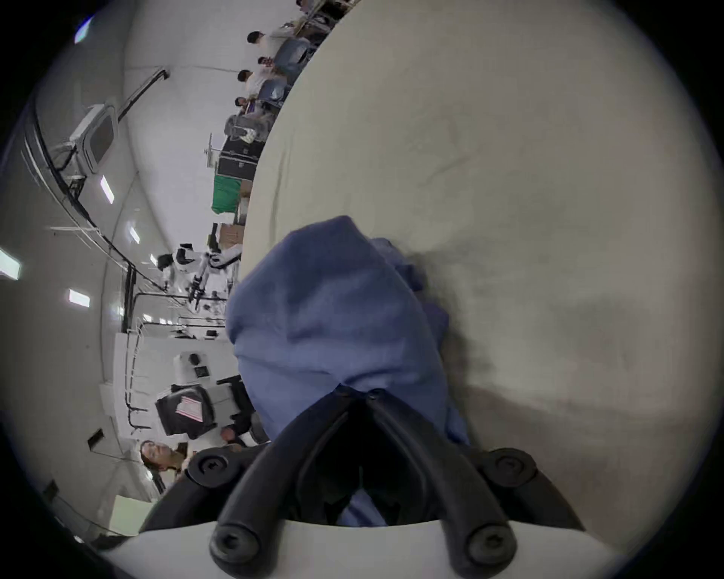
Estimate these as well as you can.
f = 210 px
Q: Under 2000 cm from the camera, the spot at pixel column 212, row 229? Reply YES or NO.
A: YES.
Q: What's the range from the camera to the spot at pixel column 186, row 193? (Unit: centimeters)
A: 636.4 cm.
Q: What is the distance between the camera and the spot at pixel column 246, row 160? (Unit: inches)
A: 156.8 in.
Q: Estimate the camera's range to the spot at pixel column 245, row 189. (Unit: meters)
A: 6.419 m.
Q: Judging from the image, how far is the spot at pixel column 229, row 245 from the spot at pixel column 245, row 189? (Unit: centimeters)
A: 224.2 cm.
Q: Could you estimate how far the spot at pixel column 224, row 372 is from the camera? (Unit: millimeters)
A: 1686 mm.
